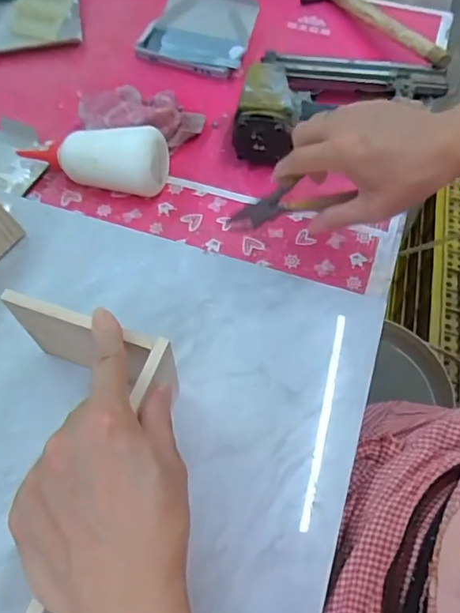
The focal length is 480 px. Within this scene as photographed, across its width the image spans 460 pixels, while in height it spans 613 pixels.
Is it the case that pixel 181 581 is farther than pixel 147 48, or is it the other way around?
pixel 147 48

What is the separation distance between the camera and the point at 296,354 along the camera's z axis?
1.308 ft

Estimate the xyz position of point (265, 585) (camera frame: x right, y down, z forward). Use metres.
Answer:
(0.024, 0.184, 0.313)

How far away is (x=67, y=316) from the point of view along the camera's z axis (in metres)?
0.32

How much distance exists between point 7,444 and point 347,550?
0.26m

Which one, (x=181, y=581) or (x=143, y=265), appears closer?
(x=181, y=581)

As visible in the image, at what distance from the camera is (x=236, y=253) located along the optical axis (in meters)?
0.47

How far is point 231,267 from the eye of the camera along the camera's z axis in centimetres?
44.2

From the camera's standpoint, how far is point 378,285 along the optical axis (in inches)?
17.56

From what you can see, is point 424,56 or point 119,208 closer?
point 119,208

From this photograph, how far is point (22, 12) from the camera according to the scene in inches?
25.50

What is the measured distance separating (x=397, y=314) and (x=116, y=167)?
0.92 m

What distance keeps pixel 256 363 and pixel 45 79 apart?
459 millimetres

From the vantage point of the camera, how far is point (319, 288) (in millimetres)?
428

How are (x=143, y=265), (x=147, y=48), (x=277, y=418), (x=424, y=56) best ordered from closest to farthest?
(x=277, y=418) → (x=143, y=265) → (x=424, y=56) → (x=147, y=48)

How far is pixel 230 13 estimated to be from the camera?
65.1 centimetres

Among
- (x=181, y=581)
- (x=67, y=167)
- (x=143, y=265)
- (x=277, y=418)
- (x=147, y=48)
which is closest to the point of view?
(x=181, y=581)

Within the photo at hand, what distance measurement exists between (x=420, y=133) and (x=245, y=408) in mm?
240

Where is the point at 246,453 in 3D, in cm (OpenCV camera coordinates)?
(1.3, 11.1, 36.1)

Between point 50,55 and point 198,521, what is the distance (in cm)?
59.1

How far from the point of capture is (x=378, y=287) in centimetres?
44.5

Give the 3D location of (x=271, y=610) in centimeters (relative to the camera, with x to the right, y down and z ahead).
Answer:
(2.7, 19.6, 30.6)

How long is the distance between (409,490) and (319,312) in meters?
0.15
